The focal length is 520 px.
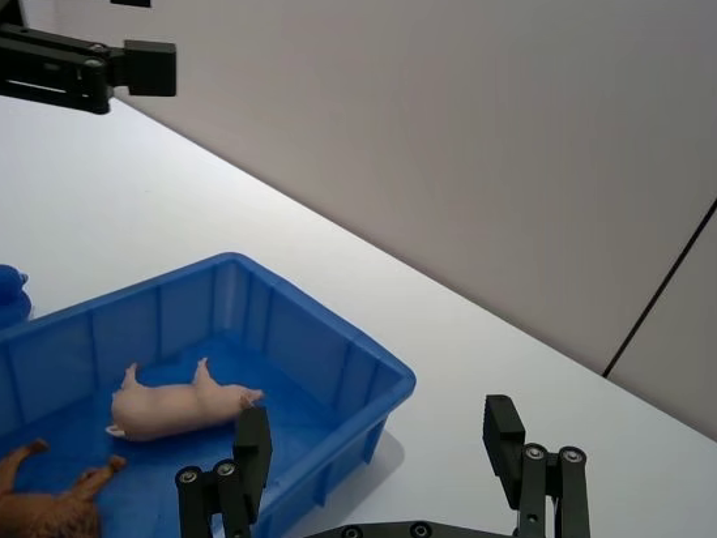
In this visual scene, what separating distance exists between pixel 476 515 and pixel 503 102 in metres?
0.348

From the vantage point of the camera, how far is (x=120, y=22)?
77.7cm

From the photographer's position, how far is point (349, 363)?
34.3 centimetres

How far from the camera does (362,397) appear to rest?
346 millimetres

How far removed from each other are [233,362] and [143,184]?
0.319 meters

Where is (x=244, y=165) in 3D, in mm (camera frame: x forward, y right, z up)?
(701, -154, 140)

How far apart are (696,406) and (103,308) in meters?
0.482

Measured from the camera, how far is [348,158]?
59.8 cm

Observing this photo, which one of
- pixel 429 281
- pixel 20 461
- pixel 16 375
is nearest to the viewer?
pixel 20 461

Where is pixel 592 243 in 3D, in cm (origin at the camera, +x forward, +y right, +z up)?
(45.8, 20.9, 2.3)

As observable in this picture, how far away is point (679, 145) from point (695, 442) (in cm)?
24.9

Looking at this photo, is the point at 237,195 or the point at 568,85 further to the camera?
the point at 237,195

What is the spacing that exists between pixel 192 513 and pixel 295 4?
1.873ft

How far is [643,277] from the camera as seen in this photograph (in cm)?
44.0

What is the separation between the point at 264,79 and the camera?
63.9 cm

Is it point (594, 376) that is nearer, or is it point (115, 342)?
point (115, 342)

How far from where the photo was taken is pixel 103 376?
0.337 metres

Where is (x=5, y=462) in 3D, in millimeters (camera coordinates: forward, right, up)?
(258, -180, -99)

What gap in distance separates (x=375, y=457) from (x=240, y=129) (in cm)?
49.4

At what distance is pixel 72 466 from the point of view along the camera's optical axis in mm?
291

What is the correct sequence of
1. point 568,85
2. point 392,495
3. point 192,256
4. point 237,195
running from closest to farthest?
point 392,495, point 568,85, point 192,256, point 237,195

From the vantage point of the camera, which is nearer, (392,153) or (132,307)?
(132,307)

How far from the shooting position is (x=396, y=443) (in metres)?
0.361
